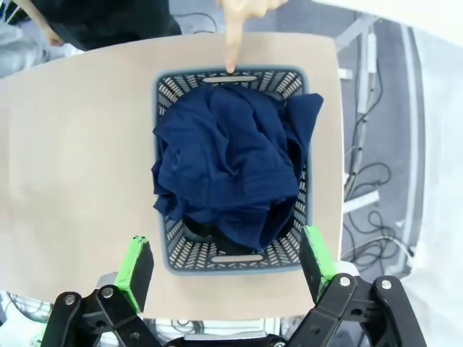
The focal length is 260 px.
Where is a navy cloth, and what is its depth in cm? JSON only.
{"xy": [234, 142], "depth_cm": 31.2}
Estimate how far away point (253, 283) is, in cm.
51.1
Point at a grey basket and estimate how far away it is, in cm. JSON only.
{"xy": [187, 256], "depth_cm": 43.0}
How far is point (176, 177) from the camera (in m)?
0.32
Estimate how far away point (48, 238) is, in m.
0.50
